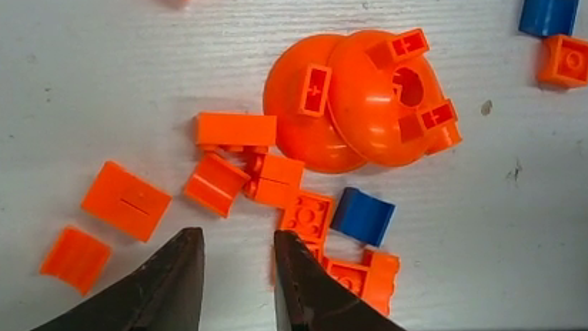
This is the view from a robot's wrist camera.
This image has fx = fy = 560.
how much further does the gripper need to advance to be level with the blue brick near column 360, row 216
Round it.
Roughly 3 cm.
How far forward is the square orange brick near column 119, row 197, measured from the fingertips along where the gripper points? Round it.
Roughly 2 cm.
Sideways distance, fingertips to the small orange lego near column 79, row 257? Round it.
5 cm left.
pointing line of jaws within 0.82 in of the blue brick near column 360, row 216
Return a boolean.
False
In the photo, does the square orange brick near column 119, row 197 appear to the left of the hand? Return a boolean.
True
